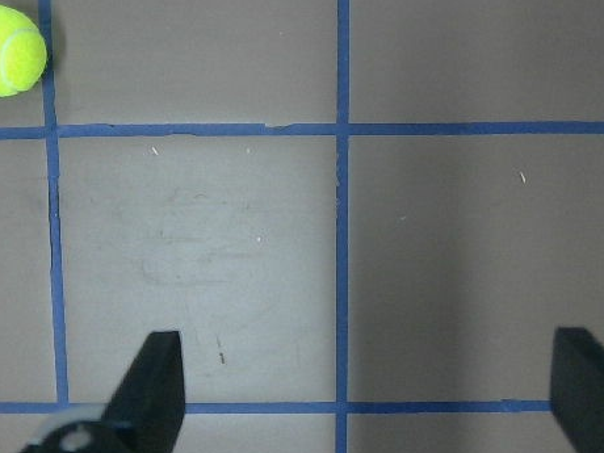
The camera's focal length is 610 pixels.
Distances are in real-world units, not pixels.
Q: I'm wondering how far the spot at (180, 248) is from the spot at (124, 361).
A: 0.110 meters or so.
Q: How far is it from the spot at (598, 338) over to the spot at (281, 267)?
A: About 0.274 meters apart.
Q: What's the depth of the spot at (598, 338) in this frame?
A: The depth is 0.516 meters.
Q: Estimate the true distance between the spot at (356, 71) and the spot at (444, 418).
A: Around 0.302 meters, point to point.
Q: Distance of the spot at (422, 181) from camera < 0.7 meters? True or false?
A: true
Q: Are the camera and the spot at (356, 71) separated by more than 0.2 meters? True or false?
A: true
Q: Please tell me the depth of the spot at (180, 248) as seen from the camera.
A: About 0.516 meters from the camera.
